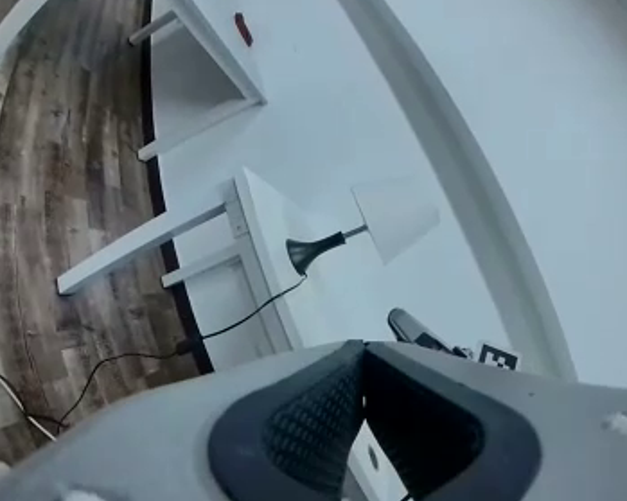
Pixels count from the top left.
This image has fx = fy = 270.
How far into the scene is the point at (x=475, y=336), counting from the camera?
Answer:
about 94.8 cm
Determine the additional camera distance of the point at (x=117, y=135) over the point at (x=512, y=60).
Answer:
about 33.7 cm
Say whether the point at (x=261, y=309) is located less than 26 cm from the camera that shot this. (Y/N)
Answer:
N
Is the point at (x=182, y=81) nearer the camera than the point at (x=367, y=106) is? (Y/N)
Answer:
N
The point at (x=300, y=35) — depth?
Answer:
about 116.6 cm
Checking: how far is the point at (x=367, y=106) from the point at (x=512, y=60)?
Answer:
about 69.5 cm
